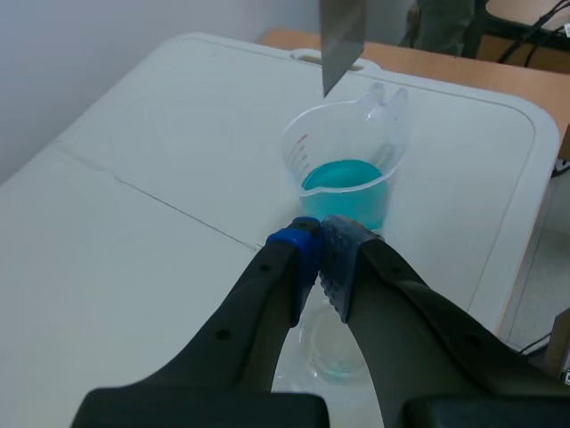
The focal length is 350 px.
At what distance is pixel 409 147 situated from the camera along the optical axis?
345mm

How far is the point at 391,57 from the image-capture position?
73.2 cm

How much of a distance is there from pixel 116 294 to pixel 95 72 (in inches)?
18.09

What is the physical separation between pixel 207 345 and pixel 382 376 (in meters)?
0.049

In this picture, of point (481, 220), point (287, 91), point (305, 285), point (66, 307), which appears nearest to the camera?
point (305, 285)

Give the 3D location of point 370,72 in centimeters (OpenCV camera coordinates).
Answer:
(9.9, -17.7, 41.5)

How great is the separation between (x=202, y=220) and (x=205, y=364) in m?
0.294

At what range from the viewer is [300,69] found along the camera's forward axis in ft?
1.464

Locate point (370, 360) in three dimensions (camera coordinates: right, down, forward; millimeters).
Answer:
(23, 39, 98)

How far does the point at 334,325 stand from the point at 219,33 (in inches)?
29.42

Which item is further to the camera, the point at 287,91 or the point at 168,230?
the point at 287,91

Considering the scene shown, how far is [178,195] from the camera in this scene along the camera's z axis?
14.60 inches

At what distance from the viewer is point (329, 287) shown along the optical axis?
0.418 ft

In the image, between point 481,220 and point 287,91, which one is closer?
point 481,220

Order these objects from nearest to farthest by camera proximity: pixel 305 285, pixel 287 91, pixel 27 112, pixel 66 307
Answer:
1. pixel 305 285
2. pixel 66 307
3. pixel 287 91
4. pixel 27 112

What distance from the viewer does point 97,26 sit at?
573 millimetres

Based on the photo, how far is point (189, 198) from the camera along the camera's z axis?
0.366 meters

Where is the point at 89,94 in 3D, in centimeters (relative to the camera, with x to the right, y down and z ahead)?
(-34.4, -22.0, 60.1)

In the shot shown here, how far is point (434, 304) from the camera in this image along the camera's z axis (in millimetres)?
77

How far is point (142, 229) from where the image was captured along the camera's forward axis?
1.167 ft

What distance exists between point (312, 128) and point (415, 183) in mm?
110

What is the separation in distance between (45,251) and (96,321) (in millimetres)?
116

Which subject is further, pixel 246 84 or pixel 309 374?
pixel 246 84
